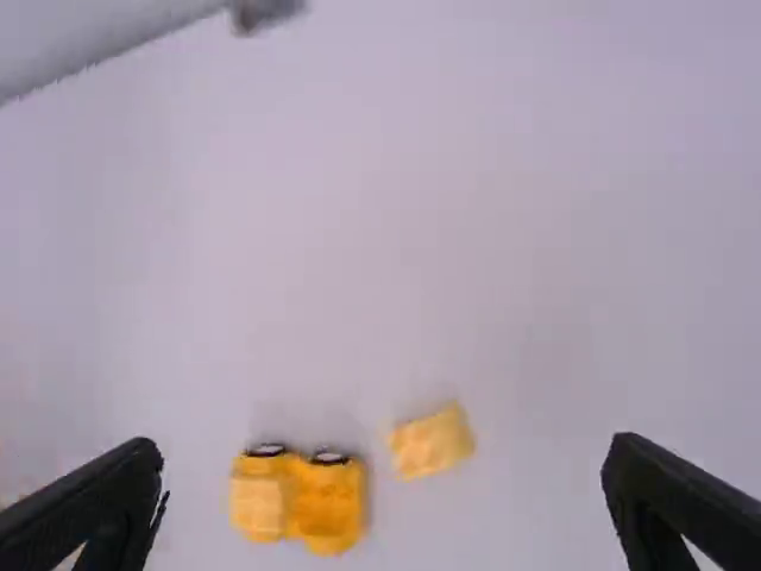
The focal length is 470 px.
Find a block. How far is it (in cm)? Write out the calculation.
Position in the image: (431, 440)
Endpoints: (393, 459), (470, 425)
Span in the image = √((470 - 393)² + (459 - 425)²) = 84 px
Actual span ≈ 5.3 cm
Distance from the camera = focal length · actual span / span in the image = 470 · 5.3 / 84 = 29.7 cm
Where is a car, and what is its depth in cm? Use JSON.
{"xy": [296, 494], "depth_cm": 30.3}
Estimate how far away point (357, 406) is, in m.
0.320
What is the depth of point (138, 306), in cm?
38.6
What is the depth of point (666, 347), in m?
0.263
